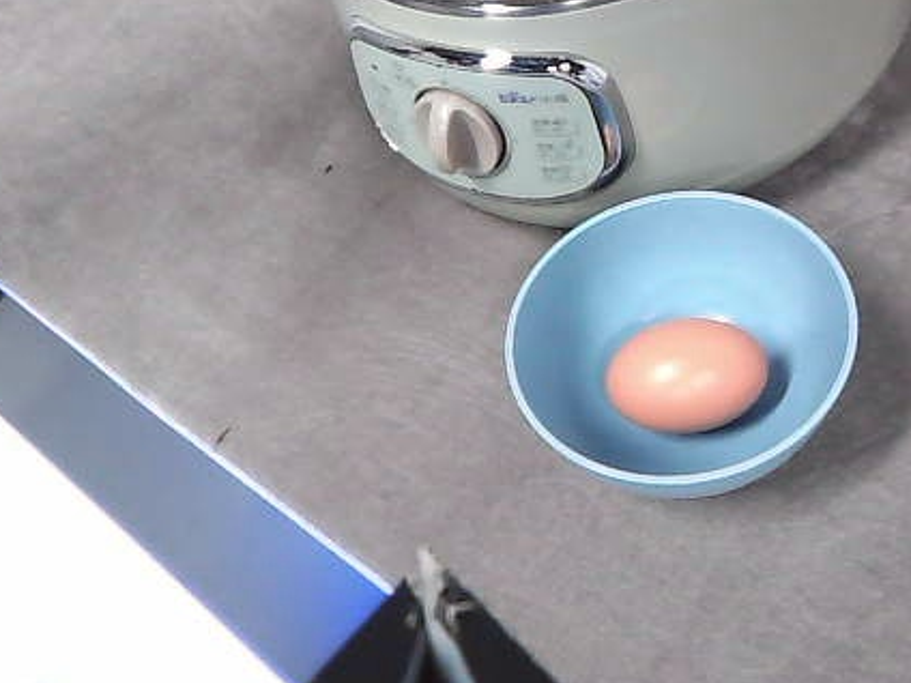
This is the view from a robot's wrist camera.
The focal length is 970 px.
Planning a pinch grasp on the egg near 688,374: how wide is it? approximately 59 millimeters
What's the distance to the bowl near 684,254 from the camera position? approximately 382 millimeters
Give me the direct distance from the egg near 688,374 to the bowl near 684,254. approximately 56 millimeters
